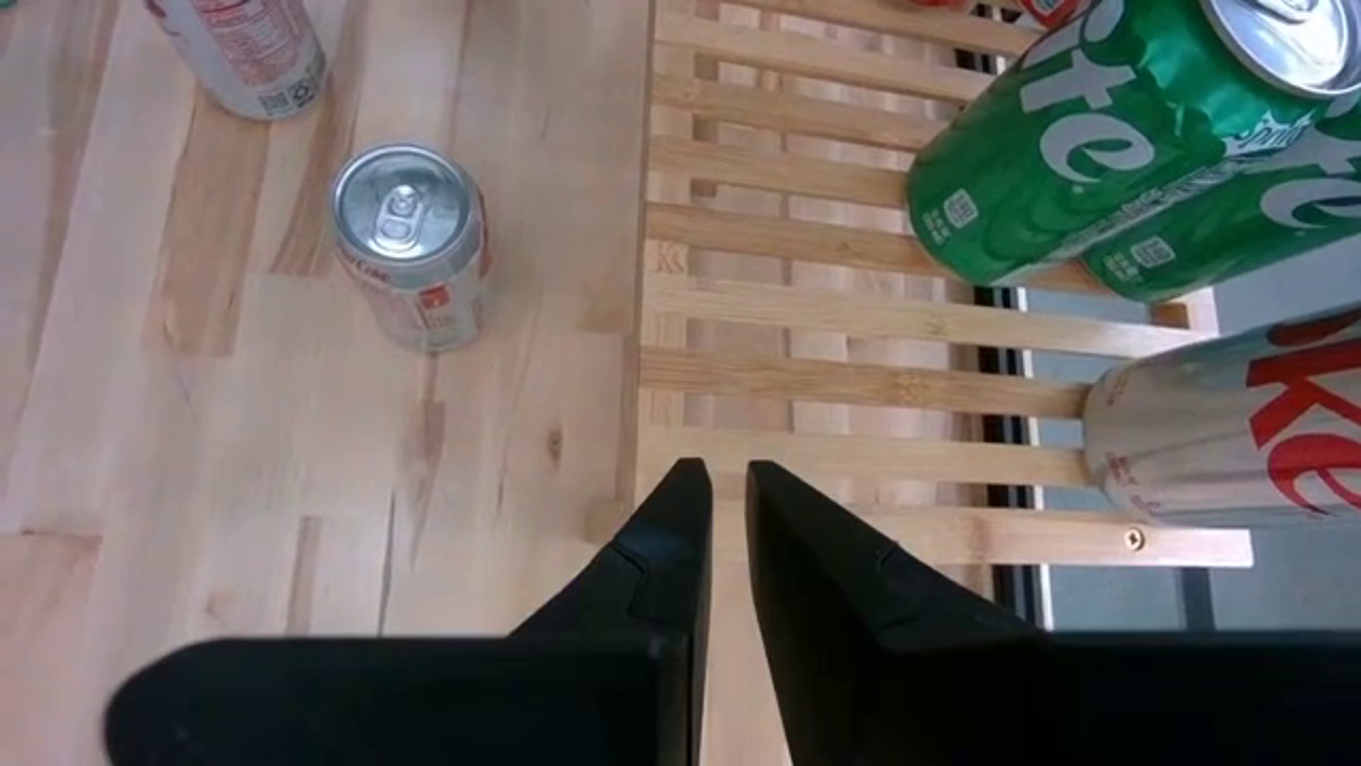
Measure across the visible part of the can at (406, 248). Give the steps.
Actual size ~ 5.7 cm
Edges: (339, 257), (485, 239)
Size in the image = sqrt((485 - 339)**2 + (257 - 239)**2) = 147 px
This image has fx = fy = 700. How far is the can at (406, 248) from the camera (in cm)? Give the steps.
Distance = focal length * actual size / size in the image = 700 * 5.7 / 147 = 27.1 cm
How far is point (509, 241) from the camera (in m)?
0.41
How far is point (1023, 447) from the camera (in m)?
0.26
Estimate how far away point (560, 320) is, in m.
0.40
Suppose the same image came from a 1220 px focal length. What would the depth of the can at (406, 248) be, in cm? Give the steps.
Distance = focal length * actual size / size in the image = 1220 * 5.7 / 147 = 47.3 cm
